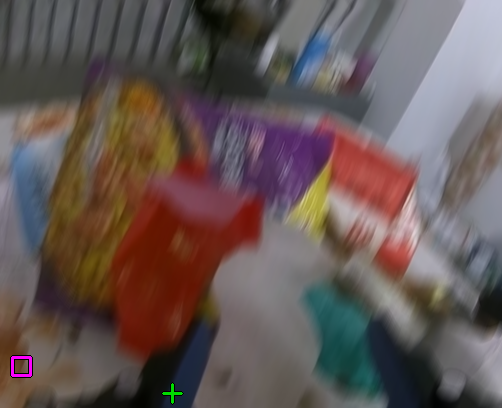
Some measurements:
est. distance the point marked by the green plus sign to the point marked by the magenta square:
13.7 cm
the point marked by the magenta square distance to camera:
13.6 cm
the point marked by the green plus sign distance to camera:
7.1 cm
